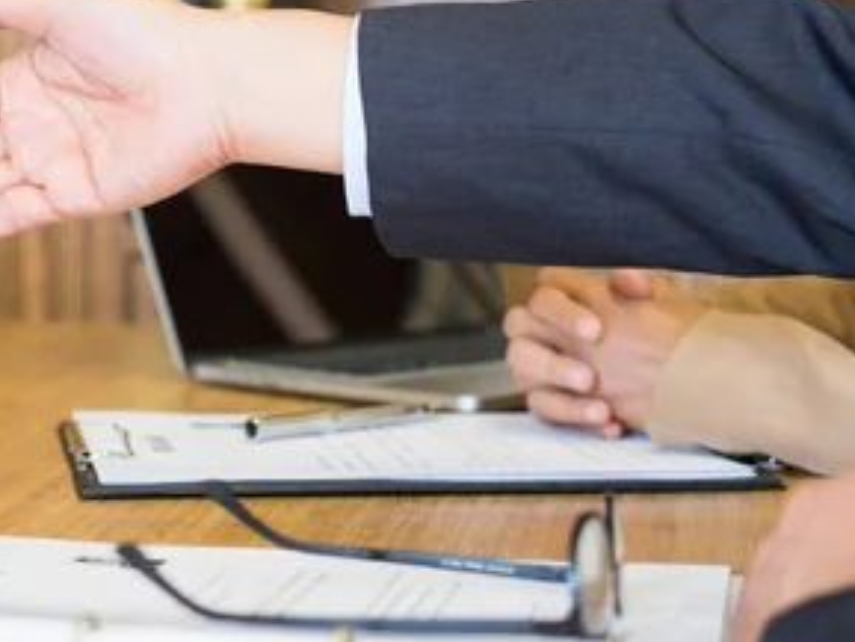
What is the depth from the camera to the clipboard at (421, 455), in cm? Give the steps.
Opposite edges: (68, 463), (764, 463)
True span across the view ≈ 36.8 cm
Span in the image = 764 − 68 = 696 px
Focal length ≈ 2210 px
Depth = focal length × true span ÷ span in the image = 2210 × 36.8 ÷ 696 = 116.9 cm
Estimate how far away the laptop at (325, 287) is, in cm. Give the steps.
Opposite edges: (144, 260), (503, 304)
True span across the view ≈ 28.0 cm
Span in the image = √((503 − 144)² + (304 − 260)²) = 362 px
Depth = focal length × true span ÷ span in the image = 2210 × 28.0 ÷ 362 = 170.9 cm
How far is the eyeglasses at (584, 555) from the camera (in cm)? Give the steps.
Opposite edges: (118, 559), (614, 514)
True span across the view ≈ 17.7 cm
Span in the image = √((614 − 118)² + (559 − 514)²) = 498 px
Depth = focal length × true span ÷ span in the image = 2210 × 17.7 ÷ 498 = 78.5 cm
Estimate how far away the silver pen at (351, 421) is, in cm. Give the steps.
Opposite edges: (242, 429), (437, 413)
True span across the view ≈ 11.8 cm
Span in the image = √((437 − 242)² + (429 − 413)²) = 196 px
Depth = focal length × true span ÷ span in the image = 2210 × 11.8 ÷ 196 = 133.1 cm
